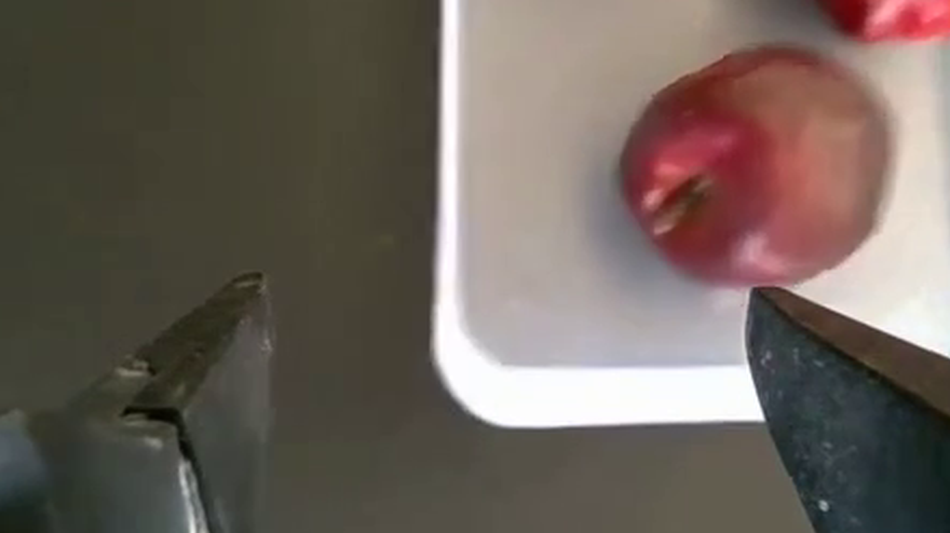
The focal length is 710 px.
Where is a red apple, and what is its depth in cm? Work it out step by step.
Pixel: (756, 145)
Edges: (642, 227), (883, 112)
Span in the image = sqrt((883 - 642)^2 + (227 - 112)^2) = 267 px
Physical span: about 7.1 cm
Depth = focal length * physical span / span in the image = 710 * 7.1 / 267 = 18.9 cm
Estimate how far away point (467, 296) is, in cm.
22.5
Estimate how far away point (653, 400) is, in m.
0.171
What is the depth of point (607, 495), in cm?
22.2
